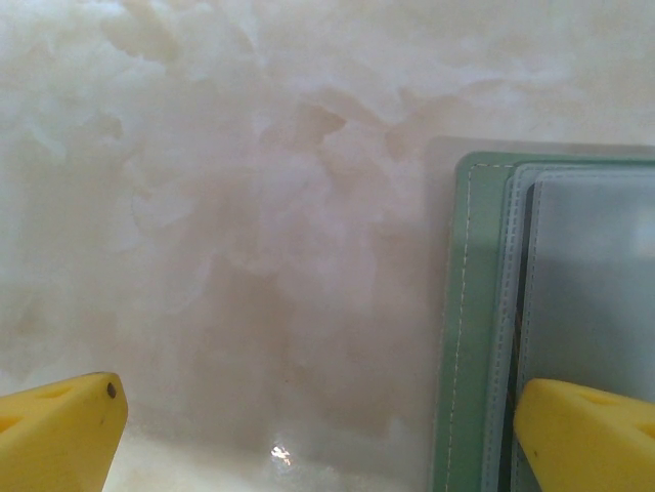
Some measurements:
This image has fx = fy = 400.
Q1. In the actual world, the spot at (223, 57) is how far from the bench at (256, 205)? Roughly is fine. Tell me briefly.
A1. roughly 45 mm

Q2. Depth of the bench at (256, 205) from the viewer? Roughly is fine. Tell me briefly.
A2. About 115 mm.

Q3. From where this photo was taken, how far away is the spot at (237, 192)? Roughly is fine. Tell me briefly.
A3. 116 mm, roughly.

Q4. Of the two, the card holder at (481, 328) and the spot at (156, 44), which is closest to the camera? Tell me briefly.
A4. The closer one is the card holder at (481, 328).

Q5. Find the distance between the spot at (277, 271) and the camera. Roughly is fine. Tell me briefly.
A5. Its depth is about 113 mm.

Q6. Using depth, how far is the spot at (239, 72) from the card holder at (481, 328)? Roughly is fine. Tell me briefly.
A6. It comes to 97 mm.

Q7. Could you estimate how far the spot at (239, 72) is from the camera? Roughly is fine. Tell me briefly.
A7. Somewhere near 117 mm.

